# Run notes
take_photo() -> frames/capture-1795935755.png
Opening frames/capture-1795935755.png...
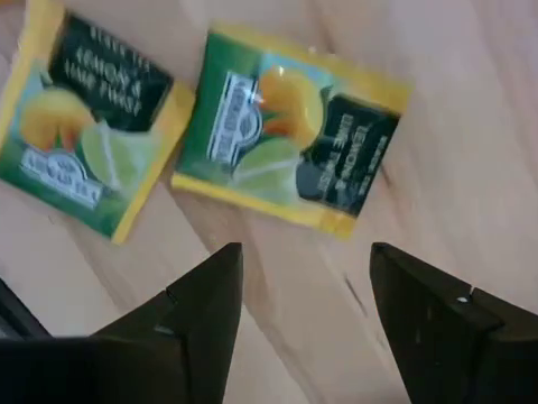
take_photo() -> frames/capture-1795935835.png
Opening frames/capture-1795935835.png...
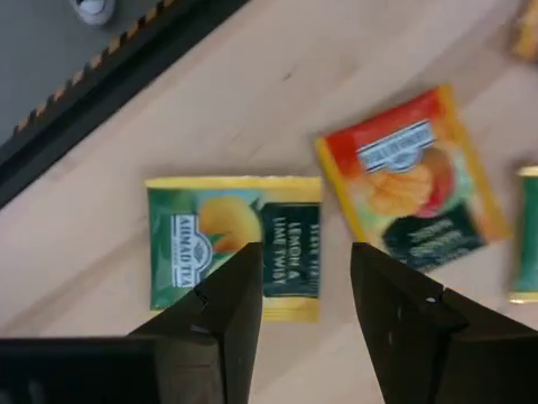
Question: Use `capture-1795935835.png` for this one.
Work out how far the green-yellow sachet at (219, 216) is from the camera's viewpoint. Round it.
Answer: 6in

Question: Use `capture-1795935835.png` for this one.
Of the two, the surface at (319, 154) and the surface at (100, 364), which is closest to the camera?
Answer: The surface at (100, 364)

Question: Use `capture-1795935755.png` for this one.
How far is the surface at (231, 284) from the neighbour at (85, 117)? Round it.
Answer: 4in

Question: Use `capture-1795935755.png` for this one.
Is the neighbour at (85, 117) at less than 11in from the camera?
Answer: Yes

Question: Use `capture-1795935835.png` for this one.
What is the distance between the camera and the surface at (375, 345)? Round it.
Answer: 3in

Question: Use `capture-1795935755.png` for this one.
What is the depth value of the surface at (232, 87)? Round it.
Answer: 5in

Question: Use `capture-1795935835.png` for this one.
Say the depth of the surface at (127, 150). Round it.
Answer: 6in

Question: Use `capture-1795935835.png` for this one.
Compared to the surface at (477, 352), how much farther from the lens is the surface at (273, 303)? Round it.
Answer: 5in

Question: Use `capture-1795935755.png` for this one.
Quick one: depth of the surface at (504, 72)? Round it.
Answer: 5in

